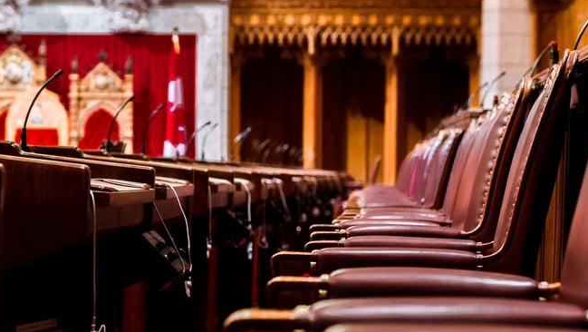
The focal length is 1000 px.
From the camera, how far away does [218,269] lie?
4462 millimetres

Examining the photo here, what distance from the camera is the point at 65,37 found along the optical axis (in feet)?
38.7

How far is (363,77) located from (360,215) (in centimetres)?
1104

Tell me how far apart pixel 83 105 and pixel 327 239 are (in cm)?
946

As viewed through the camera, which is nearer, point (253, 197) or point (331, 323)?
point (331, 323)

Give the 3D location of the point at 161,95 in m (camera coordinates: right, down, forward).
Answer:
(-1.57, -0.84, 11.83)

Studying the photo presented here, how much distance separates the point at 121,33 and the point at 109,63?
1.31 ft

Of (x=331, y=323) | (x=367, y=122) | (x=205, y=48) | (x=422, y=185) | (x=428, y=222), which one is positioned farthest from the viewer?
(x=367, y=122)

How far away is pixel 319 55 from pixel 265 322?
460 inches

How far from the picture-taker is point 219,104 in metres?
11.8

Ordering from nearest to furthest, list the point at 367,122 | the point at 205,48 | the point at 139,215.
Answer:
the point at 139,215, the point at 205,48, the point at 367,122

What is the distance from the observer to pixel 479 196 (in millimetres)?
2430

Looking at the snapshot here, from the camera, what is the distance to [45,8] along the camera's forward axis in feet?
38.7

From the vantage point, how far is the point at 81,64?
11806 millimetres

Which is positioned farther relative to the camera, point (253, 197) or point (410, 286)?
point (253, 197)

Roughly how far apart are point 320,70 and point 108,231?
11.3 metres

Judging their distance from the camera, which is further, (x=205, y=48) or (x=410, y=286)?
(x=205, y=48)

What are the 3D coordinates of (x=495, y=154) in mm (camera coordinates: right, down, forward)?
(459, -25, 2319)

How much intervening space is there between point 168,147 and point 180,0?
13.0ft

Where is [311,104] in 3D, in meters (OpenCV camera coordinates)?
(0.21, -0.76, 12.52)

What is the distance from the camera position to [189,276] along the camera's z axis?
102 inches

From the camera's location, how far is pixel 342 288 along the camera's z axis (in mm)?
1400

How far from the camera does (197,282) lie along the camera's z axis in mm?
3525
